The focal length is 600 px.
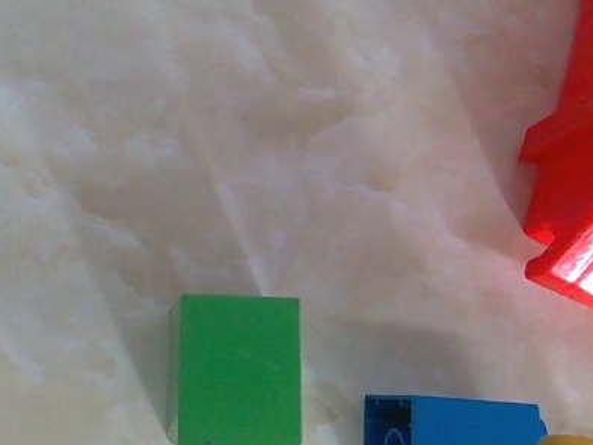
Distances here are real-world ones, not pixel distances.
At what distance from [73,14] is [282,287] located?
11.5cm

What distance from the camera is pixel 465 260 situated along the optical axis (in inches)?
8.36

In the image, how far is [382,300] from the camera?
7.84 inches

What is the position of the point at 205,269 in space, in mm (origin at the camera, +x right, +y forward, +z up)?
(-29, 184, -15)

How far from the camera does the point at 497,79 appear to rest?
23.8 cm

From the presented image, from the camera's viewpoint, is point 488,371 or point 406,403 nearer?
point 406,403

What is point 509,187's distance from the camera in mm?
226

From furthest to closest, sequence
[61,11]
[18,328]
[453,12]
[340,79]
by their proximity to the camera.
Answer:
[453,12] > [340,79] > [61,11] > [18,328]

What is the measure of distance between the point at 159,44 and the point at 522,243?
145 millimetres

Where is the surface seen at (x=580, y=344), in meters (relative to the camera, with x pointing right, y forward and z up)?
(0.098, 0.217, -0.043)

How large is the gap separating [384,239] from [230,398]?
8.5cm

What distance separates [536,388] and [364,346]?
63 millimetres

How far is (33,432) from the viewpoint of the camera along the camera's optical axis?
0.516 feet

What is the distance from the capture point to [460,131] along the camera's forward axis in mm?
226

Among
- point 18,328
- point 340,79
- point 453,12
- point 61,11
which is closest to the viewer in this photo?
point 18,328

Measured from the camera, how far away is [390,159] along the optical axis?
0.214 meters

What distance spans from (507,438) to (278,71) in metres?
0.136

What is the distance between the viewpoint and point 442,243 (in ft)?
0.694

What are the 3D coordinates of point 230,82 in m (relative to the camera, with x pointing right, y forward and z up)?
(-0.023, 0.204, 0.048)

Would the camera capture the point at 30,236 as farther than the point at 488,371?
No

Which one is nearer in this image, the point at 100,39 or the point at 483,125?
the point at 100,39

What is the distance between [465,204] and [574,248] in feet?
0.154

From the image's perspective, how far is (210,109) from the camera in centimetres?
19.9
